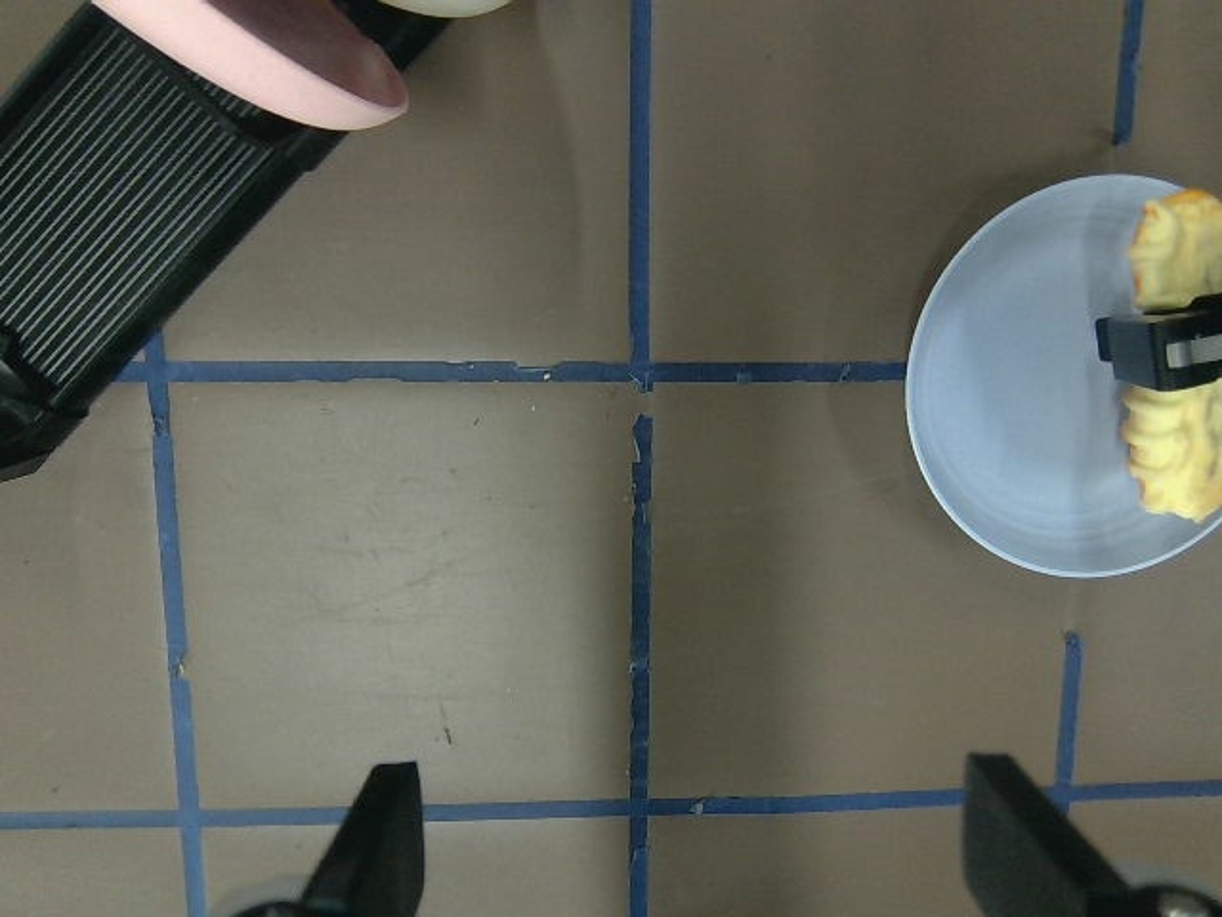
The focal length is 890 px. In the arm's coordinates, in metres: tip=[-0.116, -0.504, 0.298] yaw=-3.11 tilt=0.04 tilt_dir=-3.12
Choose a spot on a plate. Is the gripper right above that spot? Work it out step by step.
Plate: at (1012, 396)
Where the gripper would land: (620, 506)
Offset right in the image ≈ 0.207 m
Offset up in the image ≈ 0.052 m
Image right, in the arm's axes = (cos(yaw), sin(yaw)) = (cos(-3.11), sin(-3.11)) = (-1.000, -0.032)
Image up, in the arm's axes = (-sin(yaw), cos(yaw)) = (0.032, -1.000)
Move = offset right × image right + offset up × image up = 0.207 × (-1.000, -0.032) + 0.052 × (0.032, -1.000) = (-0.205, -0.059) m
New position = tip + move = (-0.116, -0.504) + (-0.205, -0.059) = (-0.321, -0.563) m
Distance to move = √((-0.205)² + (-0.059)²) = 0.213 m
Lined up (within 0.02 m)? 0.213 ≥ 0.02, so no
